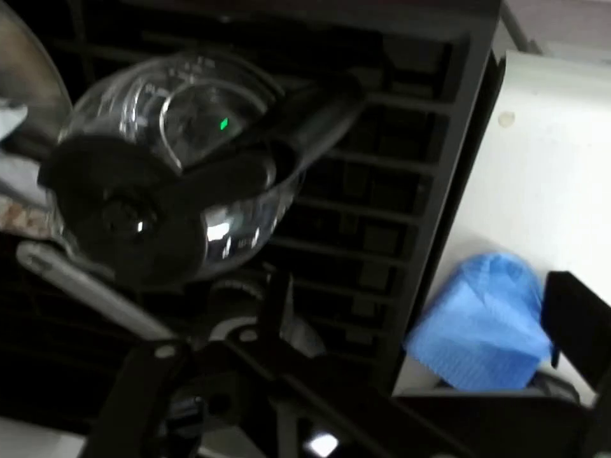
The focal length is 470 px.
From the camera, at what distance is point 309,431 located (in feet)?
0.331

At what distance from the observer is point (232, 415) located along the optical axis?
0.384ft

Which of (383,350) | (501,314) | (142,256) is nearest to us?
(142,256)

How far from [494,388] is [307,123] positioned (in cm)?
38.6

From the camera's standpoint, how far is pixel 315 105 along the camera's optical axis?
0.262m

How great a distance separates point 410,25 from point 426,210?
147mm

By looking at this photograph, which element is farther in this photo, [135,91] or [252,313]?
[252,313]

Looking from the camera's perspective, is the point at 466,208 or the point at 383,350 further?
the point at 383,350

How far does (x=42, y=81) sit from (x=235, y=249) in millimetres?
214

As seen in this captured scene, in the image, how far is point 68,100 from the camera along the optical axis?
373 millimetres

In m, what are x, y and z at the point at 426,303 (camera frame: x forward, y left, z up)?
(0.483, -0.127, -0.079)

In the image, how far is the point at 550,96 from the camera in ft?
1.115

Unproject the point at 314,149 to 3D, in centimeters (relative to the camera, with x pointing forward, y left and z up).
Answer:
(25.0, -0.5, 4.3)

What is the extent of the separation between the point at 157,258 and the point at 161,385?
7.29 inches

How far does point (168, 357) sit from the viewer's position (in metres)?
0.106

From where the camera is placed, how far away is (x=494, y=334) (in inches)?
18.67

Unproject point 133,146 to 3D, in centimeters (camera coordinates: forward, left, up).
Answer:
(24.7, 8.9, 4.3)

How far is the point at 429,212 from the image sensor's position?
1.255 feet

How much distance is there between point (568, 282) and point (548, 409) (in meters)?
0.063

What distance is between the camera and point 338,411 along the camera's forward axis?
0.267 ft

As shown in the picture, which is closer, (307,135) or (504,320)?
(307,135)

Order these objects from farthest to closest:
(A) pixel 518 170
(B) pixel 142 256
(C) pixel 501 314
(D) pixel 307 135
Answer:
(C) pixel 501 314, (A) pixel 518 170, (B) pixel 142 256, (D) pixel 307 135

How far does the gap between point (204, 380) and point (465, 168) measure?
1.085 ft
